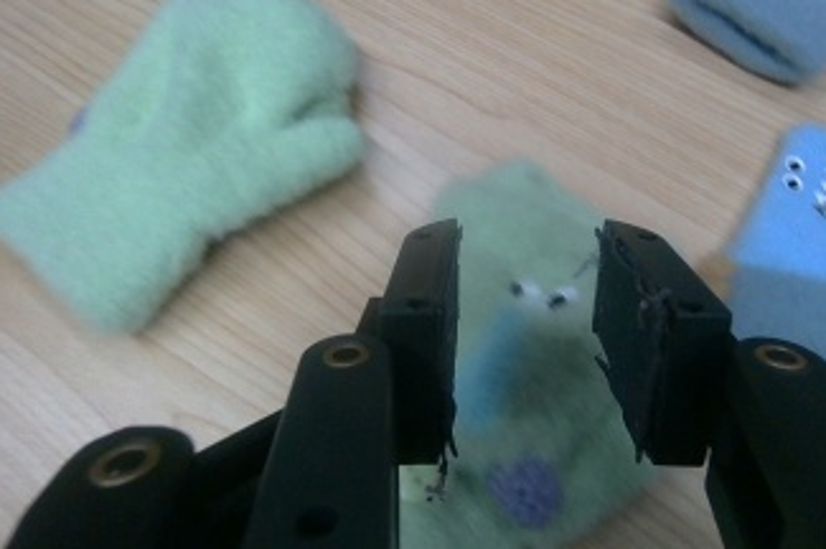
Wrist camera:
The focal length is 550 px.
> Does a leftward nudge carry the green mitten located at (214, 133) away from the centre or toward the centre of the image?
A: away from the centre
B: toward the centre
A
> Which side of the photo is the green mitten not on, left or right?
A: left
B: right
B
